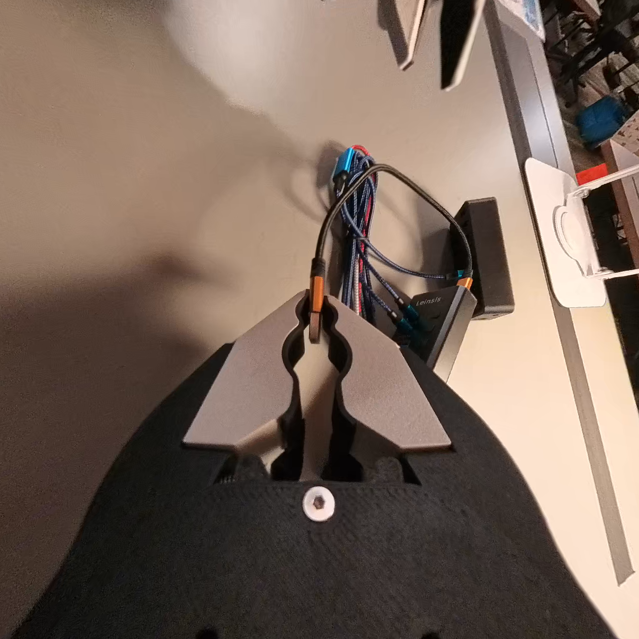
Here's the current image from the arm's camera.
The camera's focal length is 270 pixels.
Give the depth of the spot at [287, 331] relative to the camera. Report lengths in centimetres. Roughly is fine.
around 10 centimetres
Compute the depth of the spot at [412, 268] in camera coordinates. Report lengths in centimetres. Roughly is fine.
around 25 centimetres
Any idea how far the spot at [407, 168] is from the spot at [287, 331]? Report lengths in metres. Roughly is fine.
around 0.26 metres
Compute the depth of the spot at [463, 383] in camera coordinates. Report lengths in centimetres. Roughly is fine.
around 26 centimetres
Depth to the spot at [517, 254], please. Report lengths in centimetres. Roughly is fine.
around 34 centimetres
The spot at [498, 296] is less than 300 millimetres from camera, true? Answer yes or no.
yes
